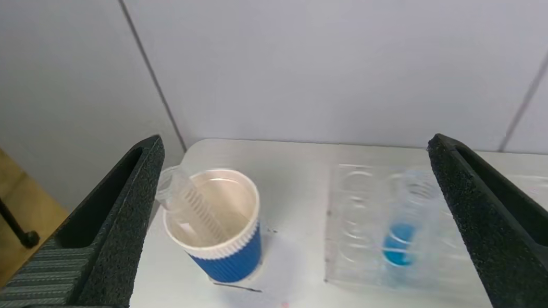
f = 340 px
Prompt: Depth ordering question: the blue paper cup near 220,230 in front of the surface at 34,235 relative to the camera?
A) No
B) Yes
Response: B) Yes

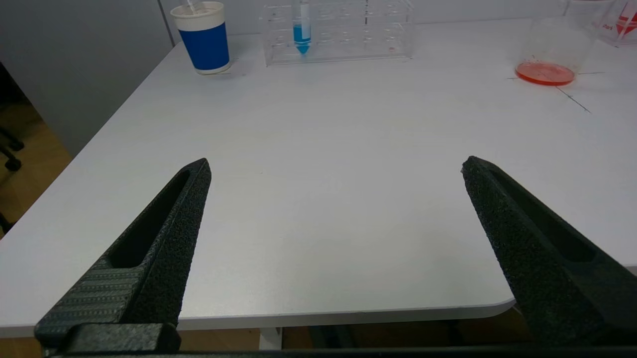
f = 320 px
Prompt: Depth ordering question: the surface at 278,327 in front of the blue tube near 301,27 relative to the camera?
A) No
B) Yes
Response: B) Yes

